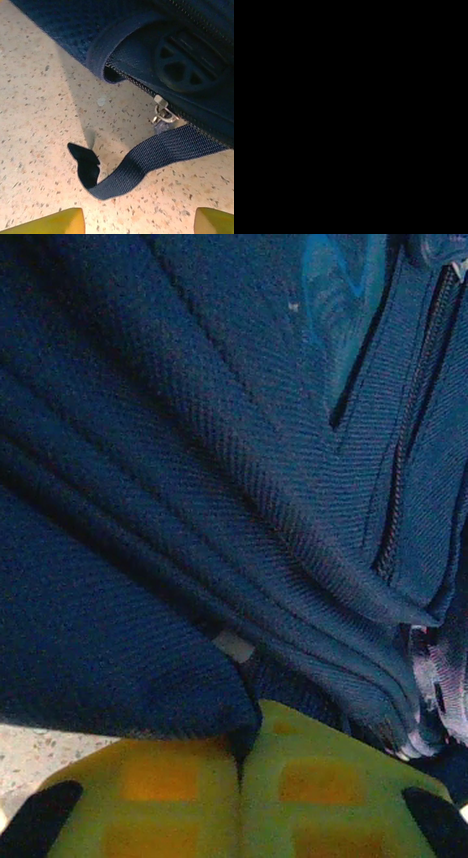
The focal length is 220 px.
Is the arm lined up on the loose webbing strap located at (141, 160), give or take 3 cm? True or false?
true

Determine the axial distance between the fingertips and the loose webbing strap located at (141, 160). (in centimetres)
6.7

